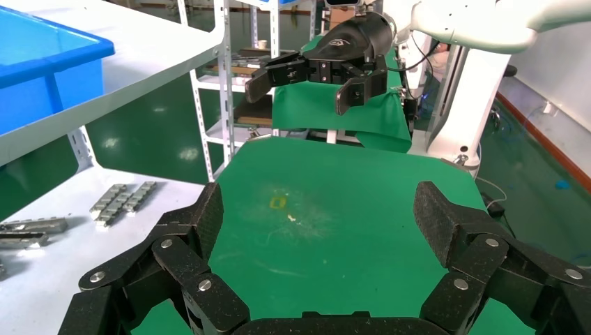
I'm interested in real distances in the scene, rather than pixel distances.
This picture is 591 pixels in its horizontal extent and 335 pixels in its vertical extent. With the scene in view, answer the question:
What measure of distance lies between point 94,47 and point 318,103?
1157 millimetres

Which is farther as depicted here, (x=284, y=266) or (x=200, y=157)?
(x=200, y=157)

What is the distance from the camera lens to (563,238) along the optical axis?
191.2 cm

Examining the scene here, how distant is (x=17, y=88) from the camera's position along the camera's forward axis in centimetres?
25.8

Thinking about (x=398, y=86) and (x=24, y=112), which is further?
(x=398, y=86)

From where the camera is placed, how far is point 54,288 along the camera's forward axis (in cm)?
53.9

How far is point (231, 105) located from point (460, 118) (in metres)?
1.629

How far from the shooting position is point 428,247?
567mm

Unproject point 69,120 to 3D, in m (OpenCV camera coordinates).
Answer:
(-0.233, -0.052, 0.308)

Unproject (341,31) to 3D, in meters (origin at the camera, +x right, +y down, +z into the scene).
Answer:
(0.056, -0.172, 0.372)

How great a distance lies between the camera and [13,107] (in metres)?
0.260

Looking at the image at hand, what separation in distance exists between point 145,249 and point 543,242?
7.939 ft

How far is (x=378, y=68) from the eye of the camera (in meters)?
0.350

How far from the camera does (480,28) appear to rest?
521 millimetres

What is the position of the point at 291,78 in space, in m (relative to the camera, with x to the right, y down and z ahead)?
(-0.005, -0.104, 0.339)

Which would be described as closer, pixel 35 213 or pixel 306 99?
pixel 35 213

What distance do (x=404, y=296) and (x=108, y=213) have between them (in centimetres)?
66.6

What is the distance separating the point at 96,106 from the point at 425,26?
0.533 meters

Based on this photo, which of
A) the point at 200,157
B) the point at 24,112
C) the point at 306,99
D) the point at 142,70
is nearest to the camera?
the point at 24,112

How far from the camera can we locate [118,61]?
18.39 inches

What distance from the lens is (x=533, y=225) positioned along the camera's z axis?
1.994 m

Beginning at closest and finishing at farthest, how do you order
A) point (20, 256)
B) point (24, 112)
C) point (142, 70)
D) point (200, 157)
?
point (24, 112) → point (142, 70) → point (20, 256) → point (200, 157)

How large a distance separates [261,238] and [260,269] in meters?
0.067
